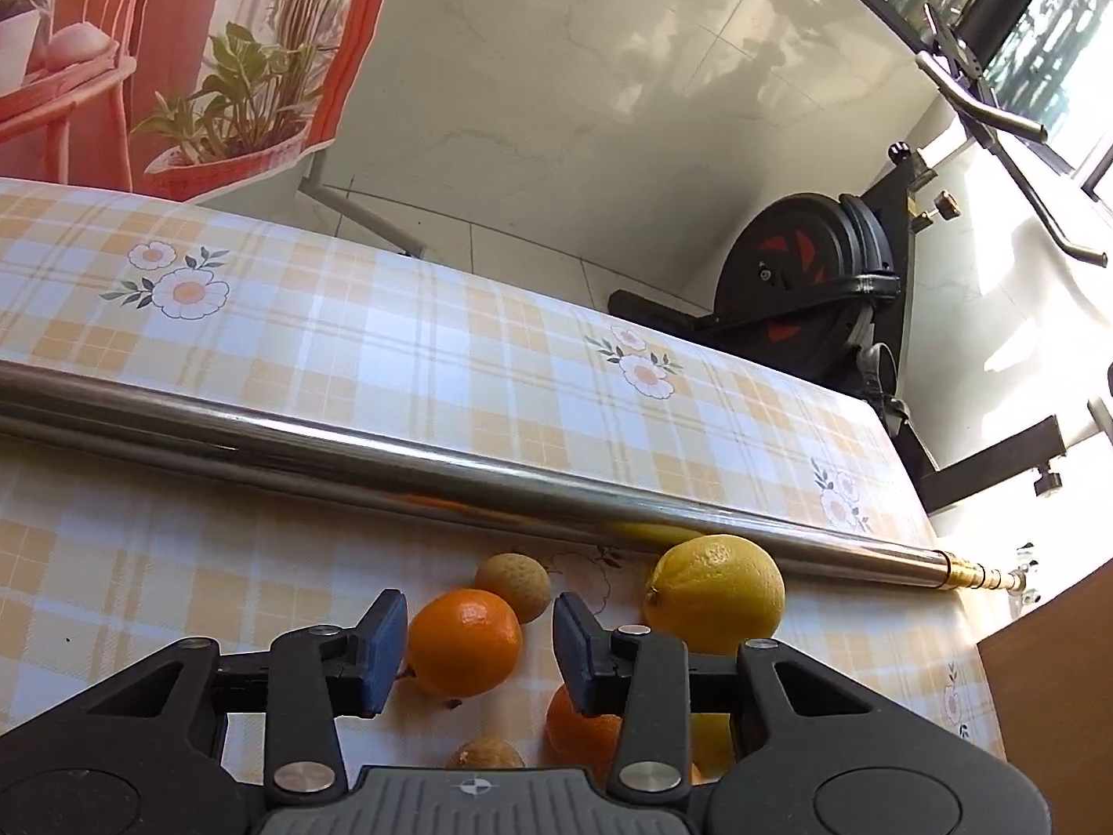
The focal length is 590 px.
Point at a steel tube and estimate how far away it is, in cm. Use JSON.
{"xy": [128, 422], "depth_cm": 18.4}
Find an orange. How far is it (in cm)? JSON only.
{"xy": [468, 638], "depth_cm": 18.0}
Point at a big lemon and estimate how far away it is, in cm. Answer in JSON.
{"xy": [716, 592], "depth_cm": 21.0}
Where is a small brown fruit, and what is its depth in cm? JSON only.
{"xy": [485, 751], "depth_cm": 16.8}
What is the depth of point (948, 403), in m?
0.919
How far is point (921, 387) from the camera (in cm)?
97.8
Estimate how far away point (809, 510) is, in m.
0.343
